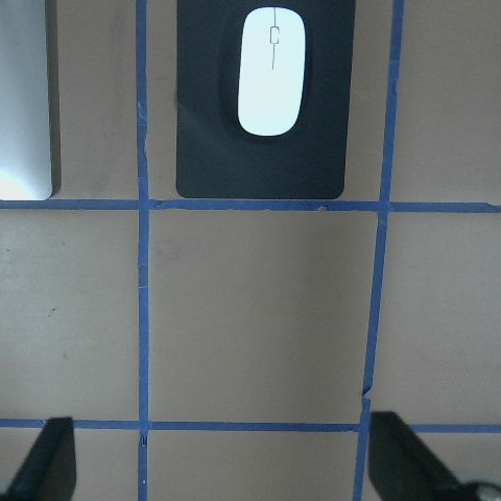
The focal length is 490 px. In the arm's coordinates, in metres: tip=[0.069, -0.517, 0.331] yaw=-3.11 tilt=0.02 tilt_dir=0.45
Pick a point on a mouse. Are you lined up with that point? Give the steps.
Mouse: pixel (271, 70)
Spot straight below the gripper: (200, 268)
Error right in the picture ~ 0.067 m
Error up in the picture ~ 0.186 m
Picture right, in the arm's axes = (cos(yaw), sin(yaw)) = (cos(-3.11), sin(-3.11)) = (-1.000, -0.032)
Picture up, in the arm's axes = (-sin(yaw), cos(yaw)) = (0.032, -1.000)
Move = error right * picture right + error up * picture up = 0.067 * (-1.000, -0.032) + 0.186 * (0.032, -1.000) = (-0.061, -0.188) m
New position = tip + move = (0.069, -0.517) + (-0.061, -0.188) = (0.008, -0.705) m
Distance to move = sqrt((-0.061)**2 + (-0.188)**2) = 0.198 m
Lined up (within 0.02 m)? 0.198 >= 0.02, so no
